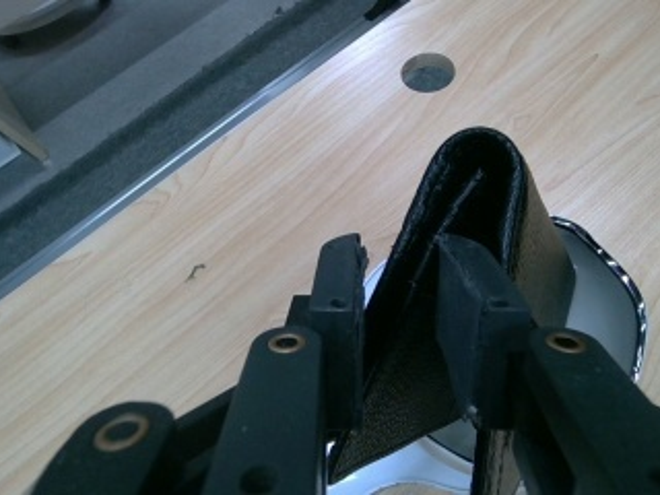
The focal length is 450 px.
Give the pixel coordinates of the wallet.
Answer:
(479,194)

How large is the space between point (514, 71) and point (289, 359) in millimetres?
405

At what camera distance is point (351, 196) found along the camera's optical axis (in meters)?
0.366

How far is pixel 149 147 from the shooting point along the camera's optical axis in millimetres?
1266

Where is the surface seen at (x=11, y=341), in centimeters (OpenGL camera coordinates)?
(-25.2, -7.5, -36.8)

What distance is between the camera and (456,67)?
40.5 cm

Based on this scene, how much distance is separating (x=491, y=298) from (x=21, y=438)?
37.9cm

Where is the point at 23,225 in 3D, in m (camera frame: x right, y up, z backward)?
(-0.809, 0.057, -1.227)

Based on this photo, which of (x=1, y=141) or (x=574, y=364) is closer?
(x=574, y=364)

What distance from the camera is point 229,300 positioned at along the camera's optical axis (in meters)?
0.347

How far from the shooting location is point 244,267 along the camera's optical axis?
35.7 centimetres

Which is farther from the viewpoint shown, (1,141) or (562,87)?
(1,141)

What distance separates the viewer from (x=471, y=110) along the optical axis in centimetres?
38.1

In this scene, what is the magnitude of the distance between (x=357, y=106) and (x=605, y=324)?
27.6cm

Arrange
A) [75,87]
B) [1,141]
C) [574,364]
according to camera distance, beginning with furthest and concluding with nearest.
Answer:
[75,87] > [1,141] > [574,364]

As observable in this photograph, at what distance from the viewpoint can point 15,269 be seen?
117.1cm

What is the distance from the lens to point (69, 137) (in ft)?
4.385

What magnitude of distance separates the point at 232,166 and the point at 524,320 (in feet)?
1.187
